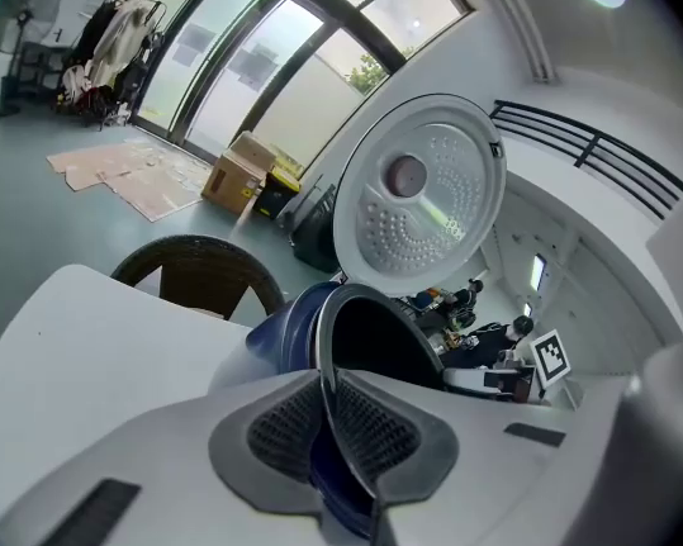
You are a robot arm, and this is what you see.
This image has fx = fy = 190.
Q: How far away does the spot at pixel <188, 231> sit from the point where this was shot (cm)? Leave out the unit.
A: 126.1
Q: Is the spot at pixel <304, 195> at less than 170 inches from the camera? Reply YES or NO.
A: YES
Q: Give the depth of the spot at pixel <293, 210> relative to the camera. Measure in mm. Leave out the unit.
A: 2481
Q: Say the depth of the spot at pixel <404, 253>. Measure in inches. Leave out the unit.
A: 10.4
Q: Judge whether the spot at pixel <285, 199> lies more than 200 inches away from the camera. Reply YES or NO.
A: NO
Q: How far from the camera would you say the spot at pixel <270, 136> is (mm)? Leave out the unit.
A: 2186
